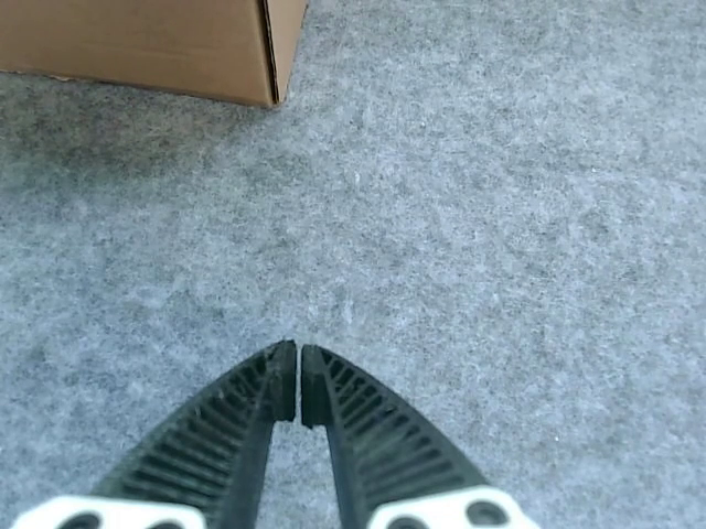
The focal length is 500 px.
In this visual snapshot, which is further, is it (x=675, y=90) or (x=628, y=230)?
(x=675, y=90)

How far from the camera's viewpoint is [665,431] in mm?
160

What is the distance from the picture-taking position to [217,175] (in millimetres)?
179

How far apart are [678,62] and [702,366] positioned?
126 mm

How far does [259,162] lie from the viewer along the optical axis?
18.2 cm

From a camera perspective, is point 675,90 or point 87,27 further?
point 675,90

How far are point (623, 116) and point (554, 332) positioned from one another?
95 mm

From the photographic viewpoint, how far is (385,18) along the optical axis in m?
0.21

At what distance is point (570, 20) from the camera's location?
0.21 meters

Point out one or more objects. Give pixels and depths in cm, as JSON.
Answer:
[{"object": "box", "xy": [167, 50], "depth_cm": 16.4}]

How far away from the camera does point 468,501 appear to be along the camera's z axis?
2.99 inches

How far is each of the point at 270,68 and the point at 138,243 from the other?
74mm

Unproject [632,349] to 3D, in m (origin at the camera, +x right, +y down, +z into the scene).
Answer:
(0.095, 0.030, 0.167)

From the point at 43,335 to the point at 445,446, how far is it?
0.431ft

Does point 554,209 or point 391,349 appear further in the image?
point 554,209

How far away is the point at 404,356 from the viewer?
6.40 inches

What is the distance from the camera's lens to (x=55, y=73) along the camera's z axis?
0.18 metres

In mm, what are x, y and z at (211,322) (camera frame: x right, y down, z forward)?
(-44, 21, 162)
